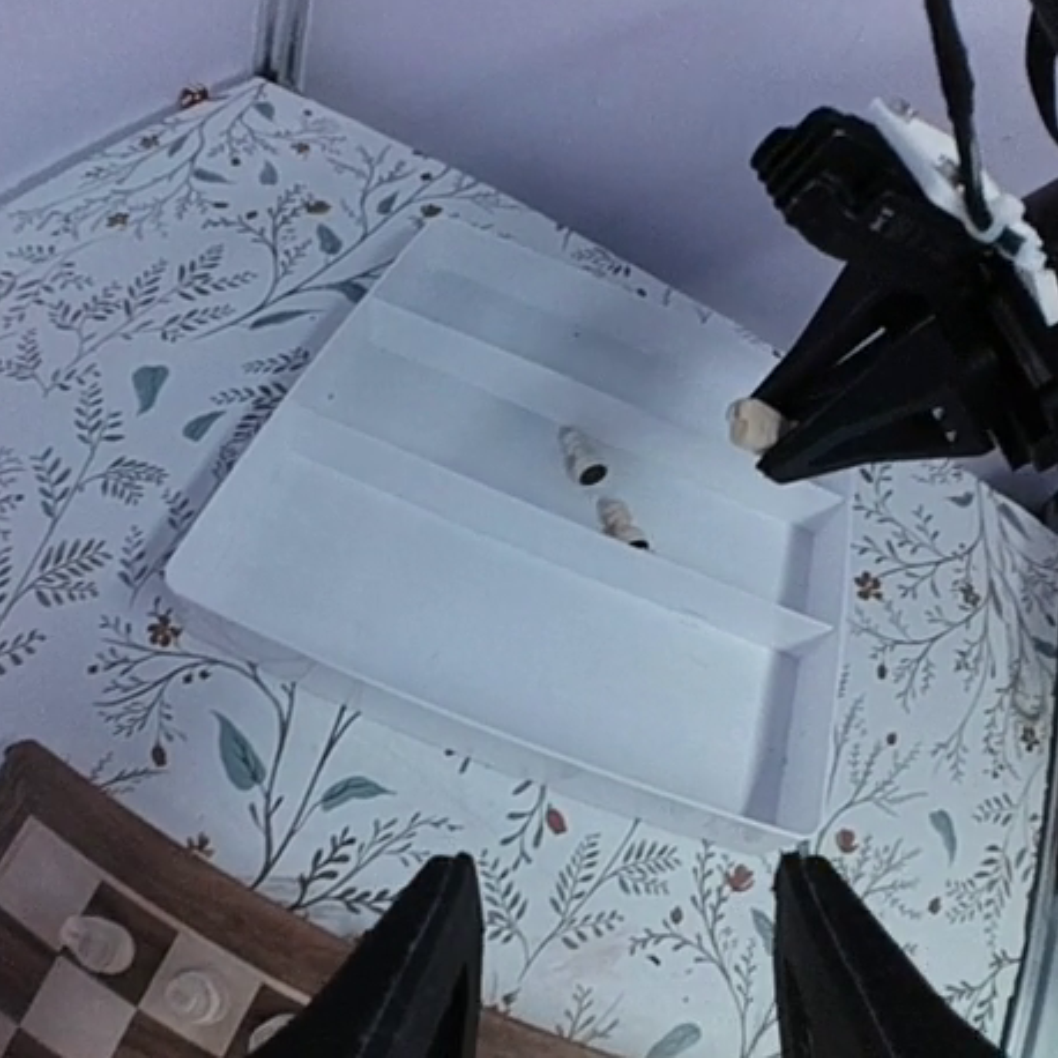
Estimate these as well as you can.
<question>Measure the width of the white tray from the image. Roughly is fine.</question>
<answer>27 cm</answer>
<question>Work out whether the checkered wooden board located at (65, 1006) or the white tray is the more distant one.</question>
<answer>the white tray</answer>
